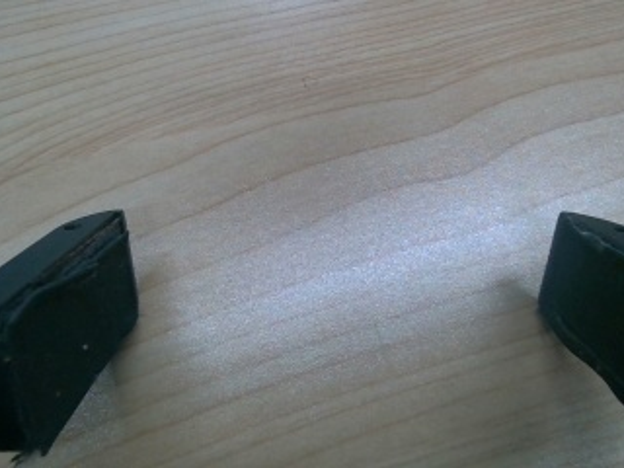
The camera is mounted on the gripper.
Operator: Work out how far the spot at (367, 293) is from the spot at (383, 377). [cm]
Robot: 1.9 cm
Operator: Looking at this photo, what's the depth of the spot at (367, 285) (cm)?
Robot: 10.1 cm
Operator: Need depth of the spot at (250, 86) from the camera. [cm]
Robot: 12.5 cm
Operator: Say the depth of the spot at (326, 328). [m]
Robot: 0.096 m
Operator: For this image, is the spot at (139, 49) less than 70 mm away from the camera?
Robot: No
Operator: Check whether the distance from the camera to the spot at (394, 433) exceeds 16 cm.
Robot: No
